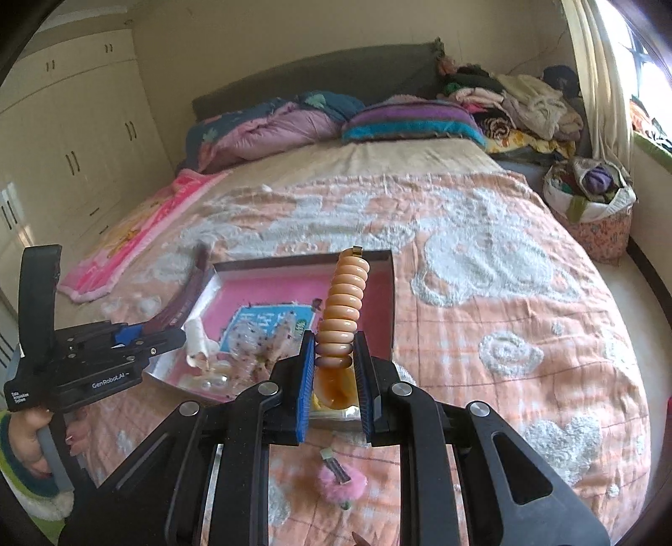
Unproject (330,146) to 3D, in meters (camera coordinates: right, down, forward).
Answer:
(-0.016, -0.595, 1.090)

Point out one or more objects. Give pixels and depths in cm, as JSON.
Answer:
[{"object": "pink fluffy hair clip", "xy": [340, 483], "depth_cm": 14.7}, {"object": "orange ribbed hair clip", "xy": [342, 307], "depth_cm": 12.3}]

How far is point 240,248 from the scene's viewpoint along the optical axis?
497 millimetres

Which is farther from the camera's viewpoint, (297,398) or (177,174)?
(177,174)

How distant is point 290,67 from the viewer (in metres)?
1.542

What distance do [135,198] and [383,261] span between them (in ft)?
9.040

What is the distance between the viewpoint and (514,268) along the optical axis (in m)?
0.307

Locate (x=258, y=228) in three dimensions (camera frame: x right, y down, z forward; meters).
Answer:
(-0.167, -0.103, 0.546)

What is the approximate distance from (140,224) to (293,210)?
78.7 centimetres

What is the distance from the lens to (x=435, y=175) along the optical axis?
0.575 meters

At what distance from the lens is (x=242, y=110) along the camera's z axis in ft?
4.017

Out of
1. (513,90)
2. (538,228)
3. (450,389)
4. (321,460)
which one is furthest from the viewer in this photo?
(513,90)

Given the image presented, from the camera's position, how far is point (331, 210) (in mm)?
552

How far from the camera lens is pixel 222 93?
170.4 centimetres

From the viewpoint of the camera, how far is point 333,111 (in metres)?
1.087

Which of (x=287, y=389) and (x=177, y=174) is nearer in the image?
(x=287, y=389)

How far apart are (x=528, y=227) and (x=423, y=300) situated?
281mm

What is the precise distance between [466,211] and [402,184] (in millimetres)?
195
